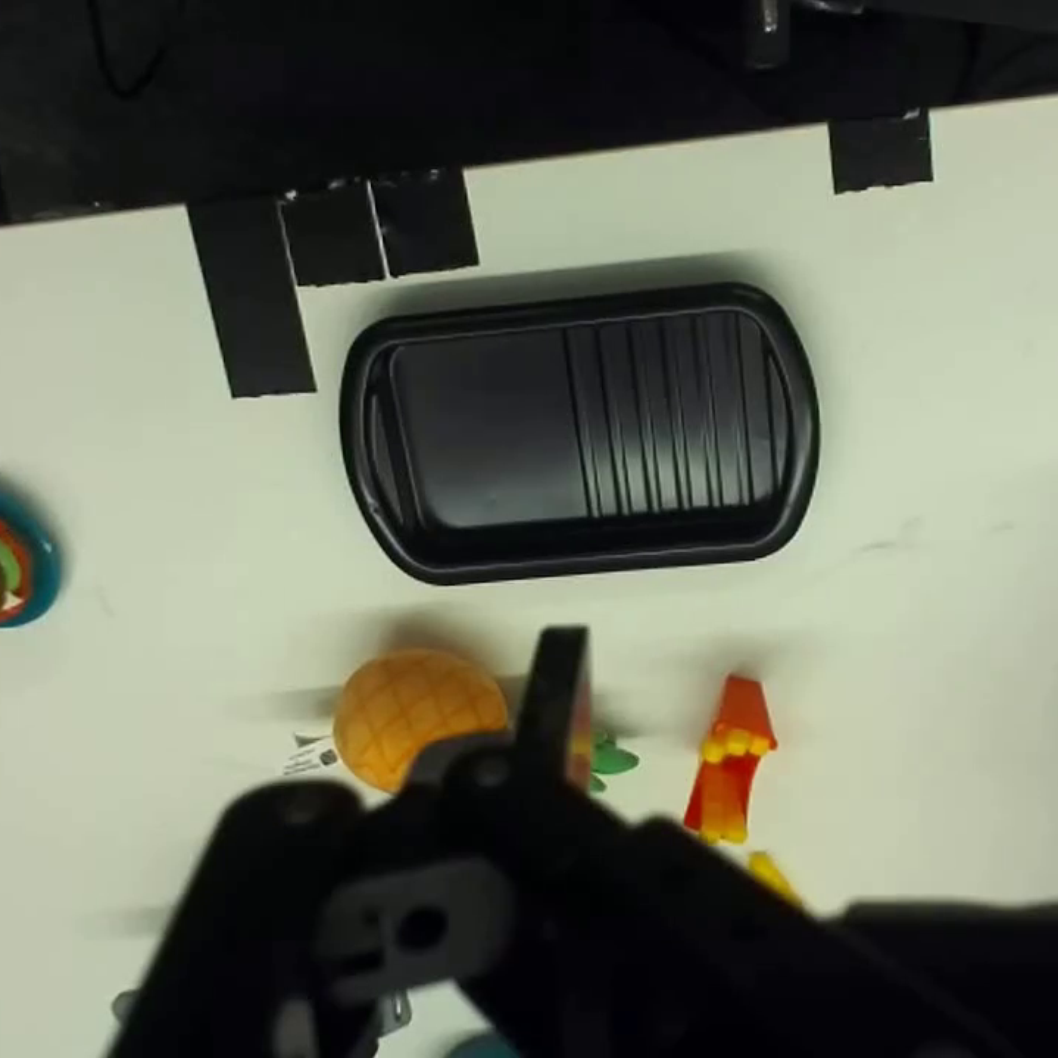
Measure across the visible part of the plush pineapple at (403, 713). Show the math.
Real size ≈ 9.0 cm
Edges: (339, 751), (480, 669)
Size in pixels = sqrt((480 - 339)^2 + (751 - 669)^2) = 163 px
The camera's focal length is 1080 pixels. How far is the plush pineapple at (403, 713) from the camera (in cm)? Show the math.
Distance = focal length * real size / size in pixels = 1080 * 9.0 / 163 = 59.6 cm
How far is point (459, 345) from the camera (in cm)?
58.3
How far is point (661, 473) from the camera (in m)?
0.605
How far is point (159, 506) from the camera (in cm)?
64.1
